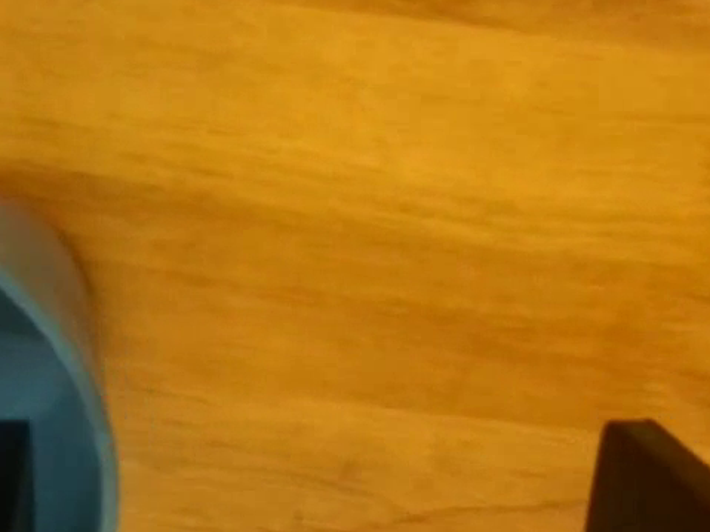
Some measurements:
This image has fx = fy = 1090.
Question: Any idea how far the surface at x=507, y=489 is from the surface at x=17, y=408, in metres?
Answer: They're about 0.101 m apart.

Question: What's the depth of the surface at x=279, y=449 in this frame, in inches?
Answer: It's 8.7 in away.

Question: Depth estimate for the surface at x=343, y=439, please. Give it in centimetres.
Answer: About 22.2 cm.

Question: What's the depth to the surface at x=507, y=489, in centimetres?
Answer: About 22.9 cm from the camera.

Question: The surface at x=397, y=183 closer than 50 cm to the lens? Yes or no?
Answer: Yes.

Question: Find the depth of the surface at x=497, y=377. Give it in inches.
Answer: It's about 8.8 in away.

